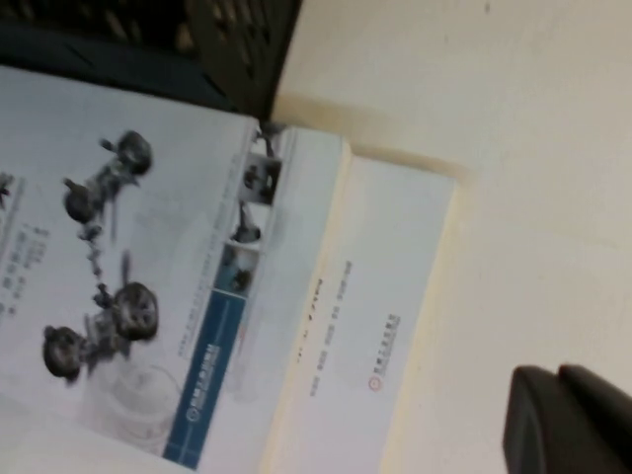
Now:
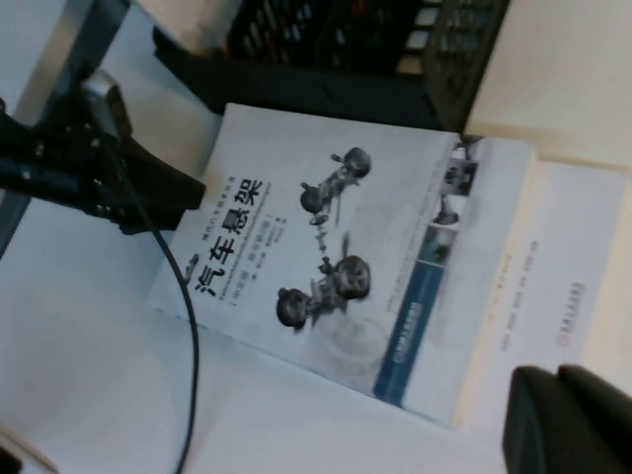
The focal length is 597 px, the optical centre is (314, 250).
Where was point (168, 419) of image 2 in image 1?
out of view
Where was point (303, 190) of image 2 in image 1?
[67, 189]
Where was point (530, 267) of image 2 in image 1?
[344, 293]
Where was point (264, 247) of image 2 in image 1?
[22, 269]
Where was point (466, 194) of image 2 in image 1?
[269, 202]
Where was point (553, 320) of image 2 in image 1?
[368, 359]
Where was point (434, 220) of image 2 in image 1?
[233, 237]
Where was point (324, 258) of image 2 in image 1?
[99, 285]
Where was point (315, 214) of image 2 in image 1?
[84, 224]
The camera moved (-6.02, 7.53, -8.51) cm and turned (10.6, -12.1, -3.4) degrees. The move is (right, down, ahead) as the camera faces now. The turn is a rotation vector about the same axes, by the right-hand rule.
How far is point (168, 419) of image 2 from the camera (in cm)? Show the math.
In image 1: out of view, so can't triangulate
Depth ≈ 48.5 cm
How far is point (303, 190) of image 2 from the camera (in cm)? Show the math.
In image 1: (67, 189)
Lens distortion: small
Without the rotation = (67, 189) rotated by (-10.6, 12.1, 3.4) degrees = (206, 290)
Shift in y = 290 - 190 = 100 px
Pixels from centre = 290 - 250 = 40 px
Depth = (focal length · move down - pixels from centre · move ahead) / shift = (597 · 7.53 - 40 · (-8.51)) / 100 = (4495.41 - (-340.4)) / 100 = 4835.81 / 100 = 48.4 cm
